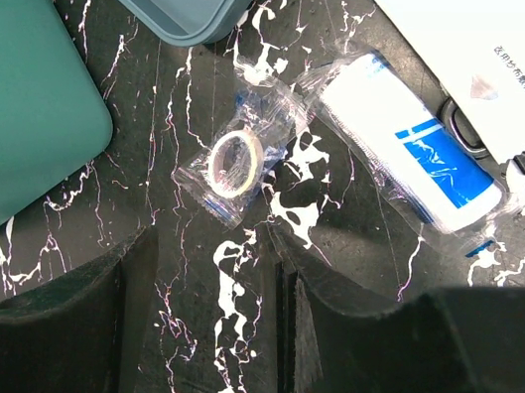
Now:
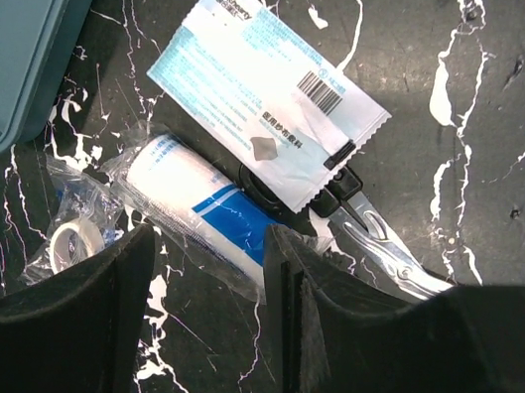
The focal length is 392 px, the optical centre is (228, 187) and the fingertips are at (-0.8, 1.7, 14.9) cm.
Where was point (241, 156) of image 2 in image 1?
[453, 90]
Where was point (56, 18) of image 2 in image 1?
out of view
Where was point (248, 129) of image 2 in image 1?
[472, 61]
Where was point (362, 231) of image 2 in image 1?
out of view
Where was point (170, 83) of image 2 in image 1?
[389, 0]
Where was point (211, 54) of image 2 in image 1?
out of view
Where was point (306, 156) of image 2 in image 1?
out of view
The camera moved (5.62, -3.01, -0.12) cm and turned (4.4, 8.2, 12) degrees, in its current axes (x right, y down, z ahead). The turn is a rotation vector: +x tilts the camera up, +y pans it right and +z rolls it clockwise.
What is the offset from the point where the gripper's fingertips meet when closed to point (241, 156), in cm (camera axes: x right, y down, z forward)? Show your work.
Same point in image 1: (453, 90)
Lens distortion: small
Corrected for the turn = (453, 90) rotated by (-4.4, -8.2, -12) degrees = (361, 91)
Disparity in x = 361 − 241 = 120 px
Pixels from centre = 361 − 228 = 133 px
Depth = (focal length × move right − pixels from centre × move ahead) ÷ disparity = (392 × 5.62 − 133 × (-0.12)) ÷ 120 = (2203.04 − (-15.96)) ÷ 120 = 2219 ÷ 120 = 18.5 cm
Right of the camera = (x − centre x) × depth ÷ focal length = (241 − 228) × 18.5 ÷ 392 = 0.6 cm
Down from the camera = (y − centre y) × depth ÷ focal length = (156 − 187) × 18.5 ÷ 392 = -1.5 cm
Offset = (right, down, depth) − fingertips = (0.6, -1.5, 18.5) − (-0.8, 1.7, 14.9) = (1.4, -3.2, 3.6) cm
Would closing now pinch that exact spot? no
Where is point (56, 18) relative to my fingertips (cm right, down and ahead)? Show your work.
Same point in image 1: out of view, so can't triangulate
Estimated depth ≈ 17.0 cm
Right of the camera ≈ -7.6 cm
Down from the camera ≈ -7.4 cm
Offset = (right, down, depth) − fingertips = (-7.6, -7.4, 17.0) − (-0.8, 1.7, 14.9) = (-6.8, -9.1, 2.1) cm
Would closing now pinch that exact spot? no
